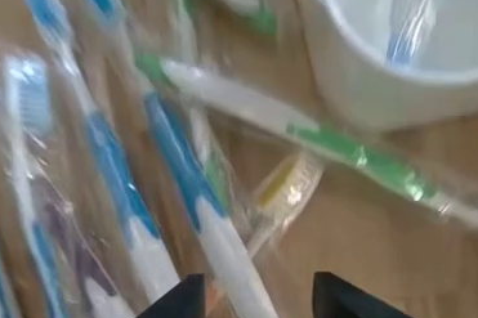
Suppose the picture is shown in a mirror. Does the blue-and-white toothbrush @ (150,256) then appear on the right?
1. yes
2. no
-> 1
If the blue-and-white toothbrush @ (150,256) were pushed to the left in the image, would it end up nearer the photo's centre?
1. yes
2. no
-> 2
